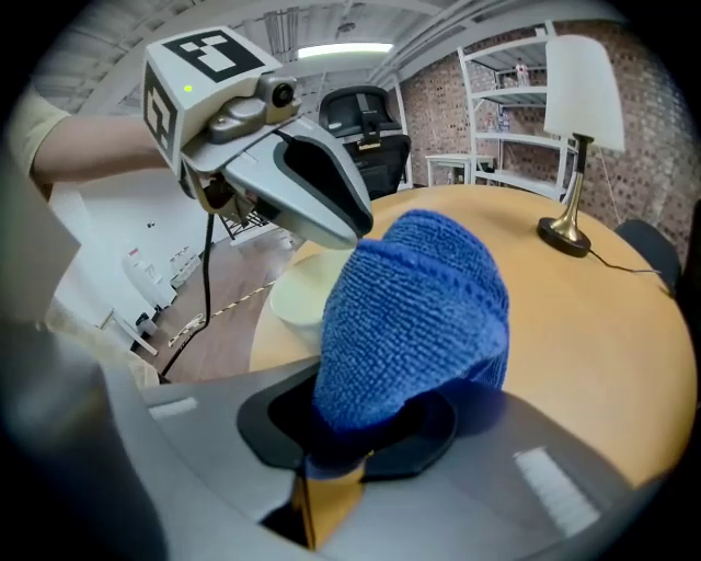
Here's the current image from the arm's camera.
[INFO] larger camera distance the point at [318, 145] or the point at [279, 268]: the point at [279, 268]
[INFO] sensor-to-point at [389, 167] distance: 706mm
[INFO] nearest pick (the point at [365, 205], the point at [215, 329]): the point at [365, 205]
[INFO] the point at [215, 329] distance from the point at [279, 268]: 1016mm
